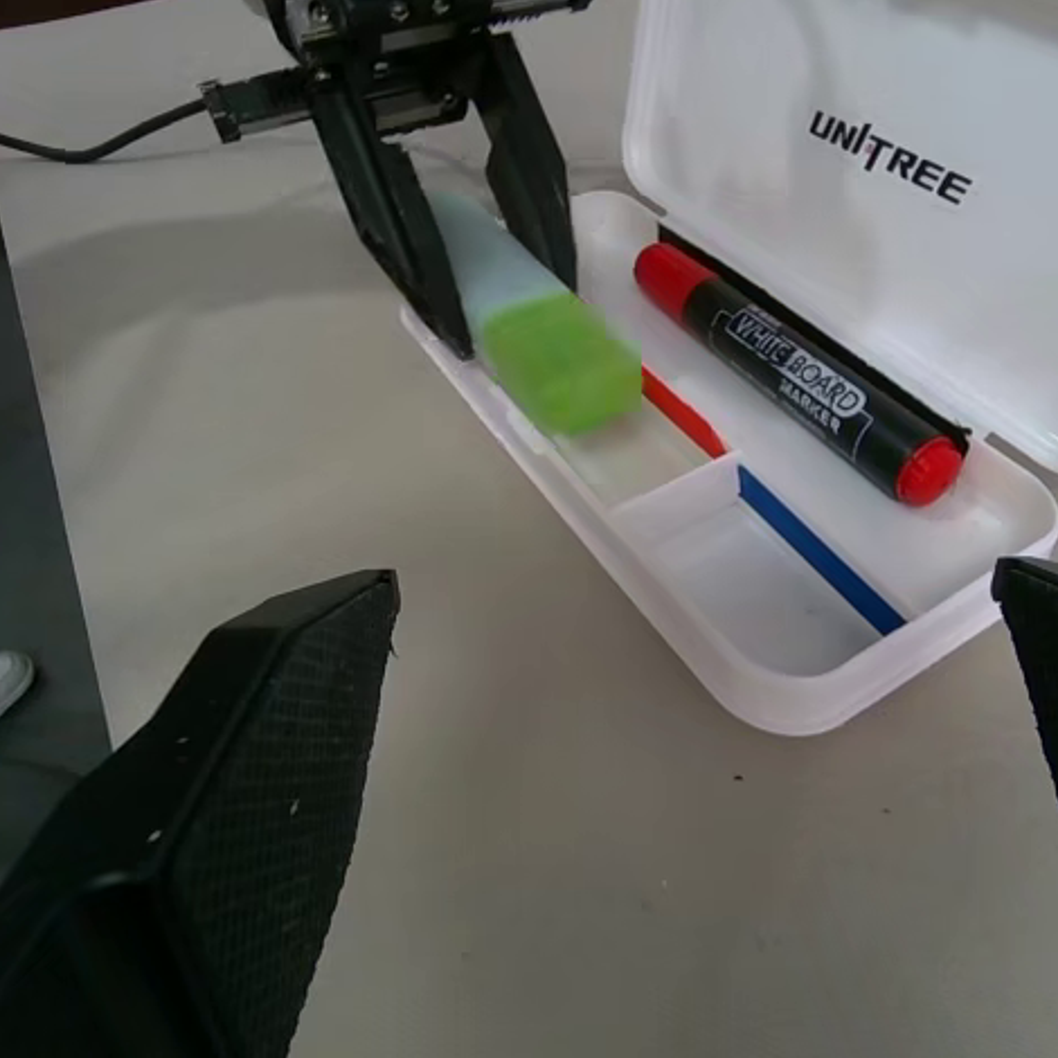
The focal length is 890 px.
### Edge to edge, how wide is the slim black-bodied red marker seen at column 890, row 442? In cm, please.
1.7 cm

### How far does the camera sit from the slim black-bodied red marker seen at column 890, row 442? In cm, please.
21.2 cm

